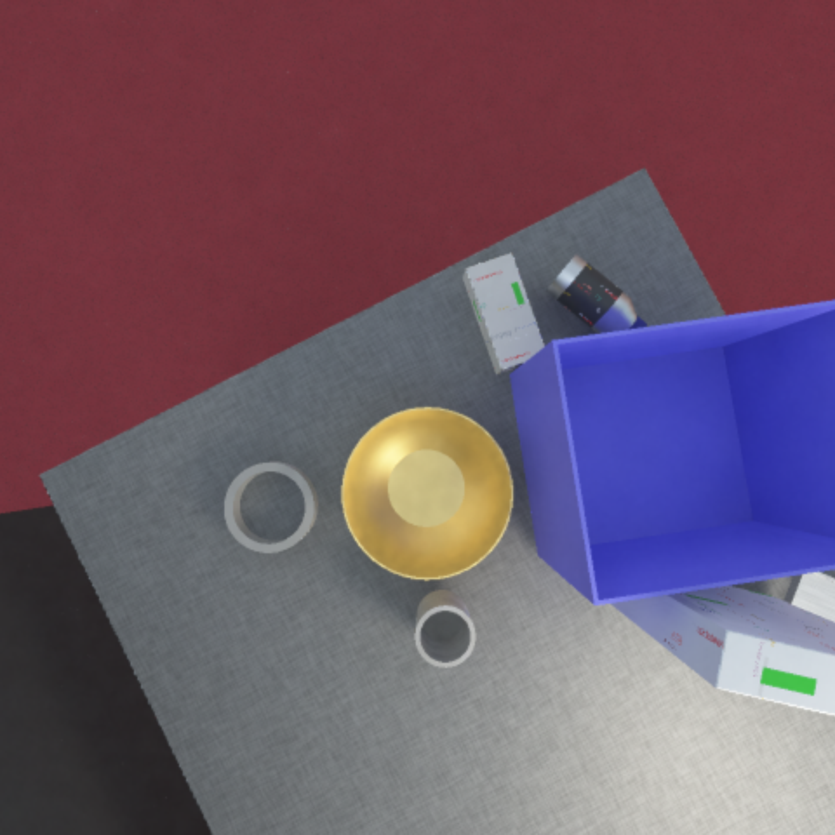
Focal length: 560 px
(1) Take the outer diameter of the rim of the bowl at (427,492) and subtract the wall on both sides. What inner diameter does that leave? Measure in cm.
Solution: 16 centimeters
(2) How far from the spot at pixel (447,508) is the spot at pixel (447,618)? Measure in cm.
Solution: 12 centimeters
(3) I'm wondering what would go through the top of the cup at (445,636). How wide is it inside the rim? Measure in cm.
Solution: 5 centimeters
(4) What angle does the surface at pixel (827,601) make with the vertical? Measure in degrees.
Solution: 90°
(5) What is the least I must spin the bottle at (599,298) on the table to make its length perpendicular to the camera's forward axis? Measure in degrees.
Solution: 40°
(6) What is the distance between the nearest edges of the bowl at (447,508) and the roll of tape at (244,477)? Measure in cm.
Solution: 4 centimeters
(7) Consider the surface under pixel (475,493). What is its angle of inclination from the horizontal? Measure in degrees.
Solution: 38°
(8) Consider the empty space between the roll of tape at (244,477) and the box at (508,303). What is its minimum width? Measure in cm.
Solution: 23 centimeters
